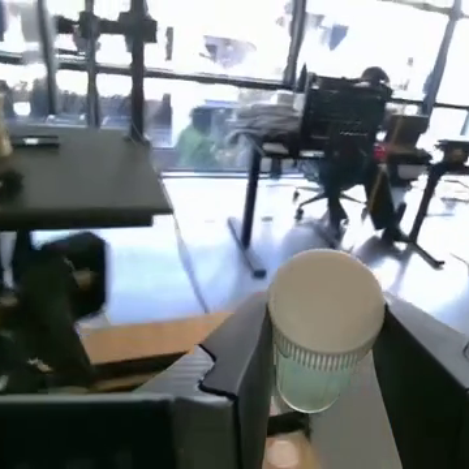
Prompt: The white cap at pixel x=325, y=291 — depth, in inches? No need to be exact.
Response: Its depth is about 4 in.

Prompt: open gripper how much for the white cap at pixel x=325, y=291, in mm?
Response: 26 mm or so.

